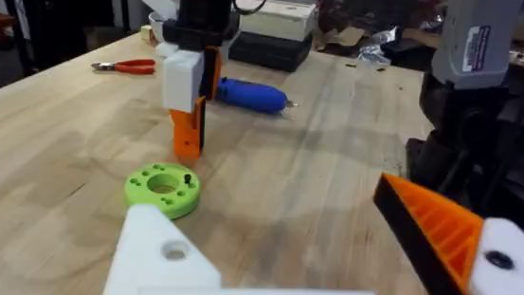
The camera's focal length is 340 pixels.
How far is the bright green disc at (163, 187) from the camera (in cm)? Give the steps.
Physical span: about 9.0 cm
Edge pixels: (128, 176), (198, 199)
Span in pixels = sqrt((198 - 128)^2 + (199 - 176)^2) = 74 px
Distance = focal length * physical span / span in pixels = 340 * 9.0 / 74 = 41.4 cm
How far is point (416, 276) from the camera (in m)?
0.352
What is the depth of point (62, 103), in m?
0.600
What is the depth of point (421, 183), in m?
0.460
